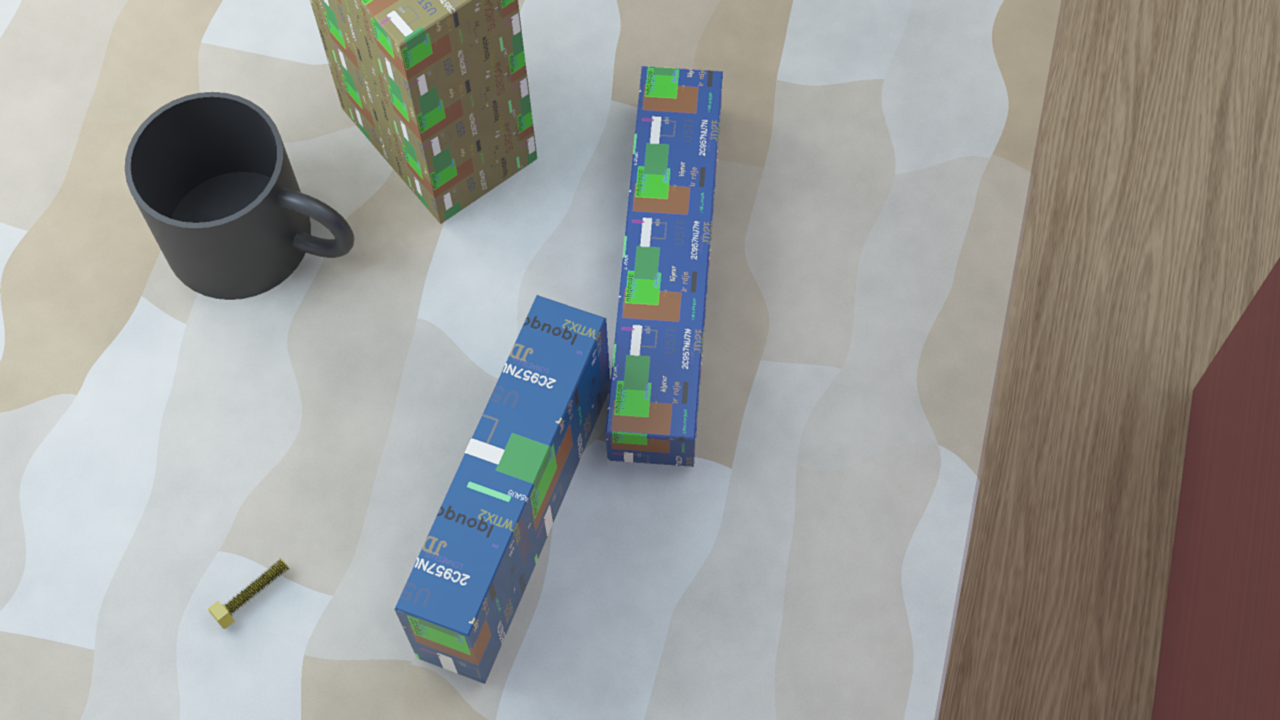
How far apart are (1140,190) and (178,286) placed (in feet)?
3.360

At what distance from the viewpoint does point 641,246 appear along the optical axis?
944 mm

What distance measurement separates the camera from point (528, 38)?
3.430 ft

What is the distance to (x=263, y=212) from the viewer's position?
3.015ft

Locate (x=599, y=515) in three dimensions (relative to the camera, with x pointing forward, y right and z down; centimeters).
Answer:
(92.3, -2.1, 7.9)

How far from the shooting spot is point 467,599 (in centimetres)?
81.8

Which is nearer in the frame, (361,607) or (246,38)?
(361,607)

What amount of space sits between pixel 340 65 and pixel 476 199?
0.103 metres

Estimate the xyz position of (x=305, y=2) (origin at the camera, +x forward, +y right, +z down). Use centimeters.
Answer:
(105.8, -19.5, -20.8)

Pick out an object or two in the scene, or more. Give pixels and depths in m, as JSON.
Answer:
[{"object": "bolt", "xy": [246, 595], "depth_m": 0.898}, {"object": "box", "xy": [665, 269], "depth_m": 0.938}]

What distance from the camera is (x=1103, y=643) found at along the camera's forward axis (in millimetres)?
1519

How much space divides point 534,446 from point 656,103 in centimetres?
23.0

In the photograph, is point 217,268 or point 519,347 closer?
point 519,347

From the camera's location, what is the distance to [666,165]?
3.163 feet

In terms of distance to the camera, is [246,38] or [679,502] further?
[246,38]

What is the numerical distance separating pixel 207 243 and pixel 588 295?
0.201 meters

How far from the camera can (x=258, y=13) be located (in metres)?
1.055

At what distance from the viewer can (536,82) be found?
1.033m
